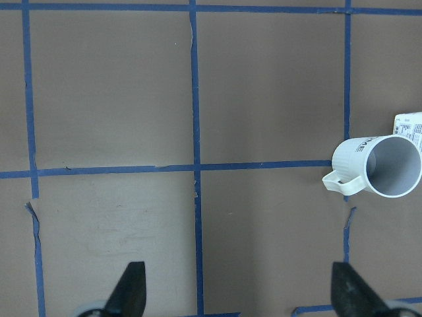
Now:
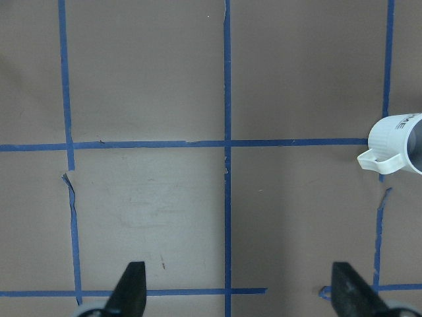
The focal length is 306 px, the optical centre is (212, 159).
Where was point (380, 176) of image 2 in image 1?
[344, 197]
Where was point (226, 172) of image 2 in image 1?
[196, 196]
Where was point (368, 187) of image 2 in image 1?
[334, 207]
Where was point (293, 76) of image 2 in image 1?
[259, 101]
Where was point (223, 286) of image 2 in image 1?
[195, 313]
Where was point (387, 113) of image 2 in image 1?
[348, 136]
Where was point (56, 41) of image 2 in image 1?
[20, 67]
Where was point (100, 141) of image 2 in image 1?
[66, 168]
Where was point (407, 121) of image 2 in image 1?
[365, 144]
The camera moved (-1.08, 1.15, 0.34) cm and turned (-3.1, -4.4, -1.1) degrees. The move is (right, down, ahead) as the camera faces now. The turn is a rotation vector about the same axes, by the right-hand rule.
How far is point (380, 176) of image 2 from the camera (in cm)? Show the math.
Same point in image 1: (344, 197)
Lens distortion: small
With the camera's turn undone = (344, 197) rotated by (3.1, 4.4, 1.1) degrees = (371, 184)
Parallax in x = 371 - 380 = -9 px, too small to triangulate
Depth by eye ≈ 47.6 cm
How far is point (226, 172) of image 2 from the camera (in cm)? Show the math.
Same point in image 1: (196, 196)
Lens distortion: small
With the camera's turn undone = (196, 196) rotated by (3.1, 4.4, 1.1) degrees = (219, 179)
Parallax in x = 219 - 226 = -7 px, too small to triangulate
Depth by eye ≈ 47.2 cm
